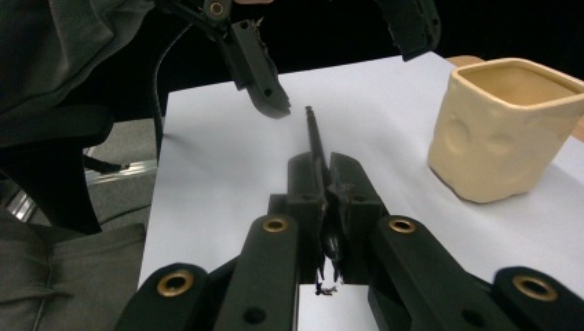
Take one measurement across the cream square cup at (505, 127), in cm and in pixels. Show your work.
Physical span ≈ 13.6 cm
Edges: (483, 201), (527, 60)
Apparent span = sqrt((527 - 483)^2 + (201 - 60)^2) = 148 px
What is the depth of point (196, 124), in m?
0.443
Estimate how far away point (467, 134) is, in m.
0.260
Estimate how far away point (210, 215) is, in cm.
30.9
